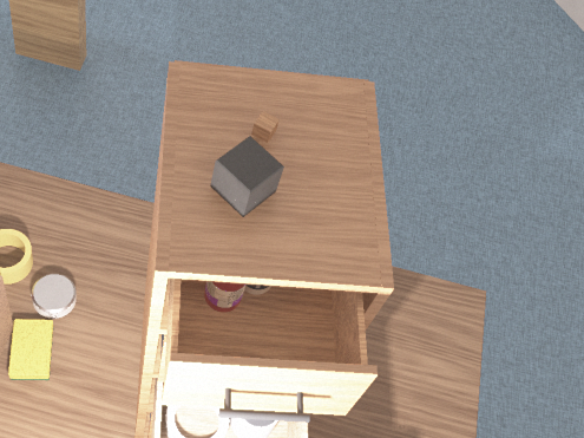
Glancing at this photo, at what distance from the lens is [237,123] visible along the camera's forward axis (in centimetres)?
107.9

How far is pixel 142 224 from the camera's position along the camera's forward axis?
174.8 centimetres

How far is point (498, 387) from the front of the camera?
8.907ft

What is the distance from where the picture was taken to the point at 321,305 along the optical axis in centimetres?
115.1

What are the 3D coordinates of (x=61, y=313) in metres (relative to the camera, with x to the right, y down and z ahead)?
(-0.445, 0.183, 1.589)

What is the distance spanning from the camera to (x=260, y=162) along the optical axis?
38.67 inches

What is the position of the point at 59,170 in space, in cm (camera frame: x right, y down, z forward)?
(-79.3, -16.6, 280.7)

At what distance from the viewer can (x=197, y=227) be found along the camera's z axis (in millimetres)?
987

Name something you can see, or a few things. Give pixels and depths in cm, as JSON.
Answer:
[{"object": "can", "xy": [53, 295], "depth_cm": 158.8}, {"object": "sponge", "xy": [31, 350], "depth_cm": 153.0}, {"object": "block", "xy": [264, 126], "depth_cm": 105.4}]

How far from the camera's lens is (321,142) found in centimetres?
108.9

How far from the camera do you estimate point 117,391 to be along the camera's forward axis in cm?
155.3
